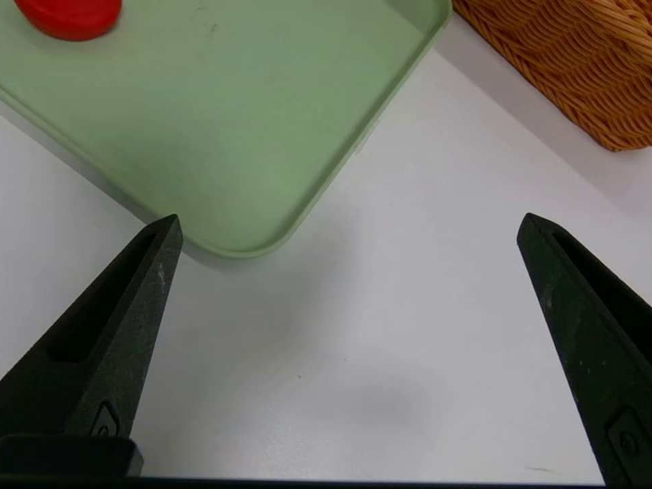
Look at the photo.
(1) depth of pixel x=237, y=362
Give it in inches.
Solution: 8.2 in
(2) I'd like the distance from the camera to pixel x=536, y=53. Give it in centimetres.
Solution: 32.5 cm
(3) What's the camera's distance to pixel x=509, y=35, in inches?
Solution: 12.9 in
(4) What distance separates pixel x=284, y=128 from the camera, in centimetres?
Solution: 25.3 cm
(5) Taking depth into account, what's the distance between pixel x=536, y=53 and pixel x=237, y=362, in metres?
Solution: 0.300 m
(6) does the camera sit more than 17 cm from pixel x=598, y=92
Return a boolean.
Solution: true
